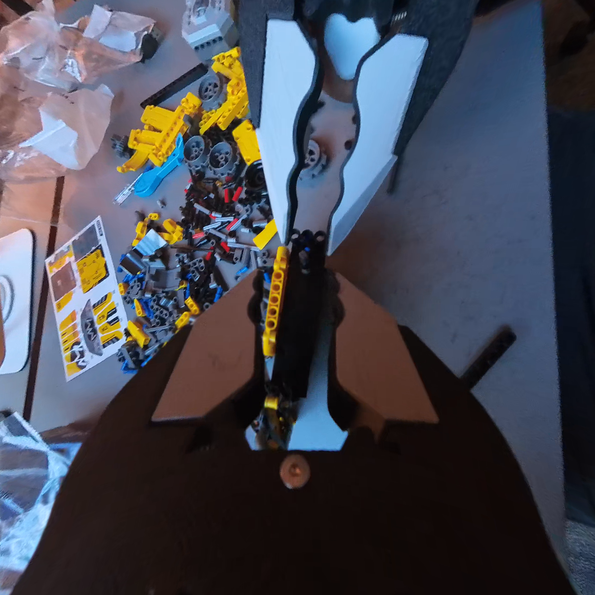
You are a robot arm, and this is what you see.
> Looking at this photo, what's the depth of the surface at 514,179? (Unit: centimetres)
About 18.5cm
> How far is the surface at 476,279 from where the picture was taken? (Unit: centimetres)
About 18.7cm
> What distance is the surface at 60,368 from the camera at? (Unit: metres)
About 0.340m
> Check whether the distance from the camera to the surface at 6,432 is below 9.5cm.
No
